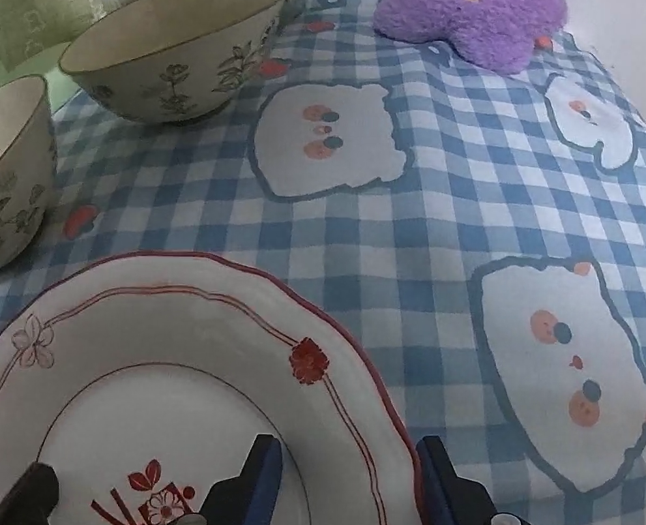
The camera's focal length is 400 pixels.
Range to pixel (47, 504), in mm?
99 millimeters, roughly.
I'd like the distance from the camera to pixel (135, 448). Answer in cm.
Roughly 12.1 centimeters.
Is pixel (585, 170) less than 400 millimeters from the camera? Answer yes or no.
yes
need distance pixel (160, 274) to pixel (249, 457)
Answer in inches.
~2.7 inches
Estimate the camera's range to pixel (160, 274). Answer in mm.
It's 130 millimeters away.
